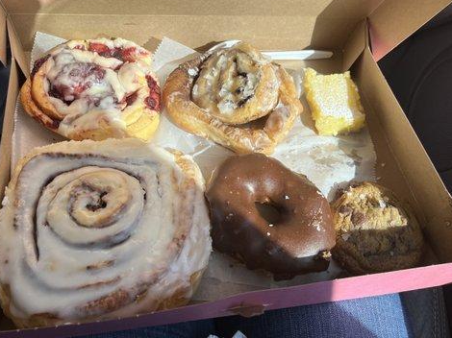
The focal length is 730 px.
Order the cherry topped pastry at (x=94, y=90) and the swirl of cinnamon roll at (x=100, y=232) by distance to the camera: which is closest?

The swirl of cinnamon roll.

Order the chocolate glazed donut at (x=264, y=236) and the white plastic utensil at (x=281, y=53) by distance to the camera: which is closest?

The chocolate glazed donut.

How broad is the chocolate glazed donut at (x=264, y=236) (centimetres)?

9.7 cm.

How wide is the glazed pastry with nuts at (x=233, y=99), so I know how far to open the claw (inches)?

4.1 in.

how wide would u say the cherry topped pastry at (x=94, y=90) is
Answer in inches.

3.9 in.

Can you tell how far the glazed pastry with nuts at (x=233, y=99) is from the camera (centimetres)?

54.9 cm.

